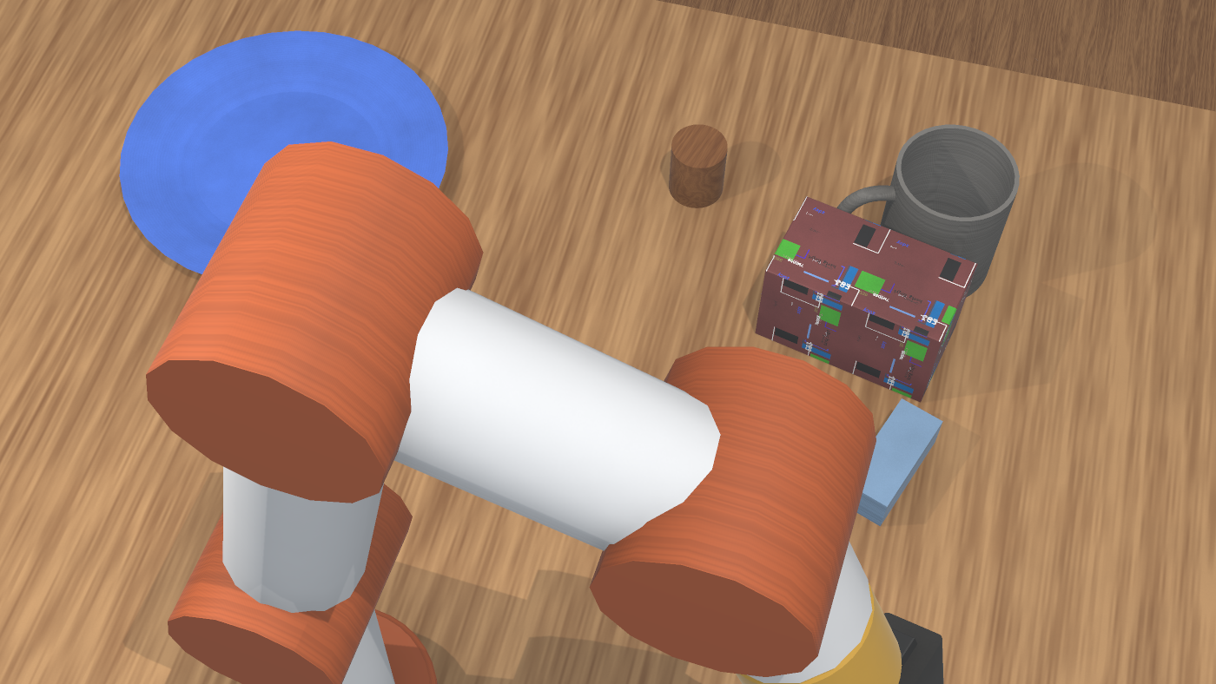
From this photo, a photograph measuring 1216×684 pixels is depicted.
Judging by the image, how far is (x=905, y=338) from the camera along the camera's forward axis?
3.290 feet

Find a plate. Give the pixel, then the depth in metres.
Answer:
[254,116], 1.167 metres

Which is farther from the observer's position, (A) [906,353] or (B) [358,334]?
(A) [906,353]

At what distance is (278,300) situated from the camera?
51.2 centimetres

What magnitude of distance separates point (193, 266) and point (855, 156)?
0.467 metres

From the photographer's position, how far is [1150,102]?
1.190 metres

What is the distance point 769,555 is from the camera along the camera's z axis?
55.3cm

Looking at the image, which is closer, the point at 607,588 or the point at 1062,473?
the point at 607,588

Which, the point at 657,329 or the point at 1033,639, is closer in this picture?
the point at 1033,639

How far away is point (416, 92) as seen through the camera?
3.831 feet

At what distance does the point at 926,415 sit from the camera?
3.331 feet

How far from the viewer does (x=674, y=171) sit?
3.655 feet

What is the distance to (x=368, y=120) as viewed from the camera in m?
1.166

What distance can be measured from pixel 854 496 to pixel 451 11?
2.415ft

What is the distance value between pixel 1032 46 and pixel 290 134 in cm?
153.8

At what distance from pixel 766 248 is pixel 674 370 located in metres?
0.515

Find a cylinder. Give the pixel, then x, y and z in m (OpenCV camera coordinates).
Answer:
[697,166], at (0.061, -0.119, 1.096)

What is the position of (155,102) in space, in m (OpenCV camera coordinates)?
(-0.322, -0.170, 1.159)

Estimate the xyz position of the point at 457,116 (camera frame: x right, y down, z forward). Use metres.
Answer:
(-0.109, -0.163, 1.175)
